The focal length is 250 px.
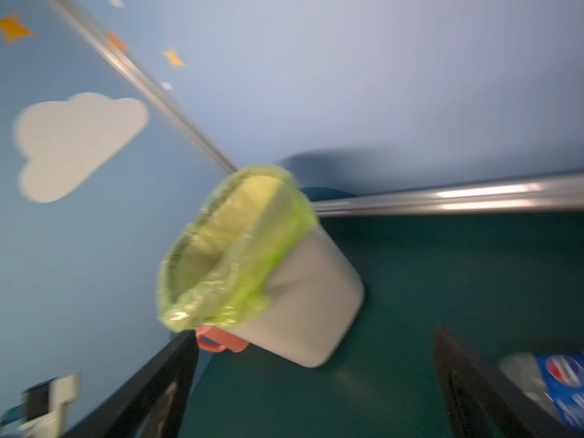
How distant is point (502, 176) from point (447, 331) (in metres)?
0.424

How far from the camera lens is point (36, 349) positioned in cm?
56.9

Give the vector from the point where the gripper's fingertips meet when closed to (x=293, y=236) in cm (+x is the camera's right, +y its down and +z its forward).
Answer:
(-0.2, -2.2, 24.7)

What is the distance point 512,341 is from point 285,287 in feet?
1.024

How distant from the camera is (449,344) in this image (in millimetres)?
85

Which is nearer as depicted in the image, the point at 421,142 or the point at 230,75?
the point at 421,142

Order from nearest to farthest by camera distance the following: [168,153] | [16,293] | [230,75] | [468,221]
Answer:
[468,221] < [230,75] < [16,293] < [168,153]

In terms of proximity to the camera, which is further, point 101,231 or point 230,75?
point 101,231

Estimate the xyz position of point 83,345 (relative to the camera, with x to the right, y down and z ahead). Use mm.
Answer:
(-470, 267, 615)

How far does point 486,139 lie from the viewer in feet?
1.138

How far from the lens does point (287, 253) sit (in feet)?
1.146

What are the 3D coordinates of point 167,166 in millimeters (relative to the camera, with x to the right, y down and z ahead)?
(-340, -137, 693)

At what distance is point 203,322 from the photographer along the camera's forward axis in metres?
0.335

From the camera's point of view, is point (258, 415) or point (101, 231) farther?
point (101, 231)

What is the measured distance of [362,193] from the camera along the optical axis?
60.0 centimetres

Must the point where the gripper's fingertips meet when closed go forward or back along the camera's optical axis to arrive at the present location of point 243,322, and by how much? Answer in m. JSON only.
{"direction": "forward", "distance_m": 0.255}

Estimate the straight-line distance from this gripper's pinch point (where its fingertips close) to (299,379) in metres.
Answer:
0.480

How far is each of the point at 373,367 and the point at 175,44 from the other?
70.2 centimetres

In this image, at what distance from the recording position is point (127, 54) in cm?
61.5

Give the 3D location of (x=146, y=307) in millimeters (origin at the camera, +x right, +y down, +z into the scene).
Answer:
(-372, 211, 680)

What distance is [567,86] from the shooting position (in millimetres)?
253

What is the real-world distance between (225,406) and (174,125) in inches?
26.52

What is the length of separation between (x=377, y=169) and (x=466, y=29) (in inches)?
10.75

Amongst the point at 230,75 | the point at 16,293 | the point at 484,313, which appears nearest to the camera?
the point at 484,313

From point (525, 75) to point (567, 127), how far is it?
9.2 centimetres

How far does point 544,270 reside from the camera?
335 millimetres

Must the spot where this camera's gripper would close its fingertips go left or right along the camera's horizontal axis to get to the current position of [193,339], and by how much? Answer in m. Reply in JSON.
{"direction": "left", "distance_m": 0.043}
